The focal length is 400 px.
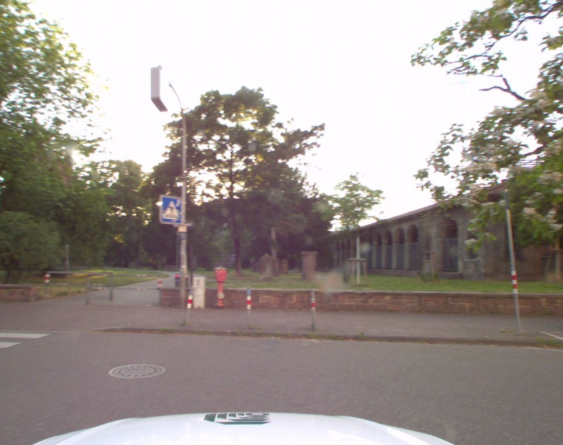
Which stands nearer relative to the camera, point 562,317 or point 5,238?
point 562,317

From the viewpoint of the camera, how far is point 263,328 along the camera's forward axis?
362 inches

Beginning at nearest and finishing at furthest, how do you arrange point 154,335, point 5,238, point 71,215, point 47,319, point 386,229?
point 154,335, point 47,319, point 5,238, point 71,215, point 386,229

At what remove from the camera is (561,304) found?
12283 mm

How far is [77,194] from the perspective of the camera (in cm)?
2382

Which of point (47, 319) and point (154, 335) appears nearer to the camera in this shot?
point (154, 335)

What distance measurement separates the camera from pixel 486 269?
1062 inches

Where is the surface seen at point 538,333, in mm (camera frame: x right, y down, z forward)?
(5738, 2519, 9643)

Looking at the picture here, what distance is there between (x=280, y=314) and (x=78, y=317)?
5.61 m

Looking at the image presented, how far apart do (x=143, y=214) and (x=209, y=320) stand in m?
69.6

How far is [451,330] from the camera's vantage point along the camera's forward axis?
31.9 feet

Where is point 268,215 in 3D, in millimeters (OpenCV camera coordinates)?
(-1081, -393, 27750)

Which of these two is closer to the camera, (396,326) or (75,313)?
(396,326)

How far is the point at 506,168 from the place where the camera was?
1040 cm

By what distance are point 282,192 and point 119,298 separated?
1959 cm

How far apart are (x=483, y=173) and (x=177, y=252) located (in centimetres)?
4717

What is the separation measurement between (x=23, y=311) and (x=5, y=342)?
4146mm

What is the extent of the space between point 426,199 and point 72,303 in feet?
37.6

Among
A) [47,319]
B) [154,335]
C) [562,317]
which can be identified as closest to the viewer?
[154,335]

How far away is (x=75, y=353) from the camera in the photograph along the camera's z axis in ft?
20.6

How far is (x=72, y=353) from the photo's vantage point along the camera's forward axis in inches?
248

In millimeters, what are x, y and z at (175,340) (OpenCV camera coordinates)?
(-2232, 2417, 7893)

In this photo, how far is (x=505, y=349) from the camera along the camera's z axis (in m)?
8.17
